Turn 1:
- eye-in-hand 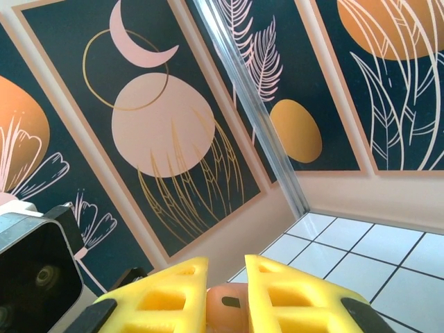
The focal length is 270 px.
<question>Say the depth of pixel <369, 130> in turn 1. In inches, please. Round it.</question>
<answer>21 inches</answer>
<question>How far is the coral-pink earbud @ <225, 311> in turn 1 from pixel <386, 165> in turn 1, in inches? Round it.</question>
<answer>23 inches</answer>
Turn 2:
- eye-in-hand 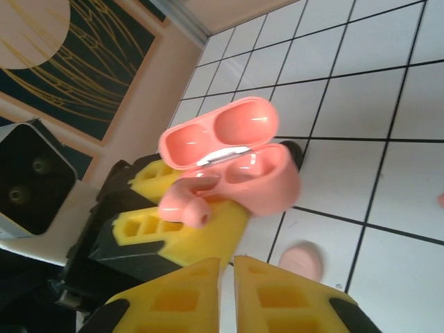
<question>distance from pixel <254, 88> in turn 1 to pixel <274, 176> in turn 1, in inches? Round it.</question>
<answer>10 inches</answer>
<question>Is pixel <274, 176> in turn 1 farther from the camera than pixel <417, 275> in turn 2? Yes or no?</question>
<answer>yes</answer>
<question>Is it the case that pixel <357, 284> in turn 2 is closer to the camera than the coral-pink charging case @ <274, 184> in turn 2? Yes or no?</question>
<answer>no</answer>
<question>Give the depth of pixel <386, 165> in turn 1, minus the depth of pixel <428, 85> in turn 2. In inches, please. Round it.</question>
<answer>10 inches</answer>
